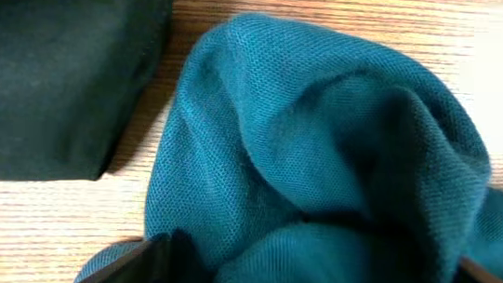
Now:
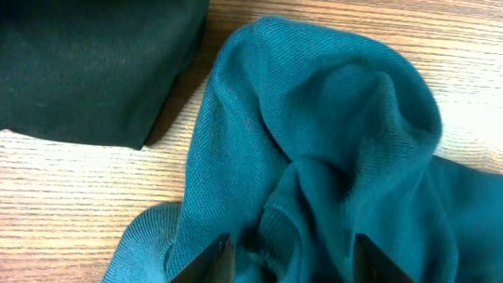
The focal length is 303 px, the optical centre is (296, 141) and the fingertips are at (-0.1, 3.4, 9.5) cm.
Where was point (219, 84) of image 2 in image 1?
[187, 101]
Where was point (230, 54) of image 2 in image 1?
[199, 62]
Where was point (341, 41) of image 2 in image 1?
[342, 47]
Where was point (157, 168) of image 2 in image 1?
[124, 199]
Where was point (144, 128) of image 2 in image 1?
[95, 160]
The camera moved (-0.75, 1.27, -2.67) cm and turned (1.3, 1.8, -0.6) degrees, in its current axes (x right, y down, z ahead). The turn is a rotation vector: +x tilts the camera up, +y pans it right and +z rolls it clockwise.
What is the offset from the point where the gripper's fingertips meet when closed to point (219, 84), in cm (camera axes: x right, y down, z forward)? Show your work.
In image 1: (187, 101)
Lens distortion: small
Corrected for the turn = (187, 101) rotated by (-1.3, -1.8, 0.6) degrees = (177, 106)
Shift in x = 177 − 219 = -42 px
Pixels from centre = 177 − 296 = -119 px
Depth = (focal length × move right − pixels from centre × move ahead) ÷ shift = (303 × (-0.75) − (-119) × (-2.67)) ÷ (-42) = (-227.25 − 317.73) ÷ (-42) = -544.98 ÷ (-42) = 13.0 cm
Right of the camera = (x − centre x) × depth ÷ focal length = (219 − 296) × 13.0 ÷ 303 = -3.3 cm
Down from the camera = (y − centre y) × depth ÷ focal length = (84 − 141) × 13.0 ÷ 303 = -2.4 cm
From the fingertips = (right, down, depth) − fingertips = (-3.3, -2.4, 13.0) − (-0.1, 3.4, 9.5) = (-3.2, -5.8, 3.5) cm
If I closed now, would that point be between the fingertips? no
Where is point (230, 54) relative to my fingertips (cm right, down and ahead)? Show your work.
In image 1: (199, 62)
Lens distortion: small
Corrected for the turn = (199, 62) rotated by (-1.3, -1.8, 0.6) degrees = (190, 67)
Shift in x = 190 − 230 = -40 px
Pixels from centre = 190 − 296 = -106 px
Depth = (focal length × move right − pixels from centre × move ahead) ÷ shift = (303 × (-0.75) − (-106) × (-2.67)) ÷ (-40) = (-227.25 − 283.02) ÷ (-40) = -510.27 ÷ (-40) = 12.8 cm
Right of the camera = (x − centre x) × depth ÷ focal length = (230 − 296) × 12.8 ÷ 303 = -2.8 cm
Down from the camera = (y − centre y) × depth ÷ focal length = (54 − 141) × 12.8 ÷ 303 = -3.7 cm
From the fingertips = (right, down, depth) − fingertips = (-2.8, -3.7, 12.8) − (-0.1, 3.4, 9.5) = (-2.7, -7.1, 3.3) cm
If I closed now, would that point be between the fingertips? no
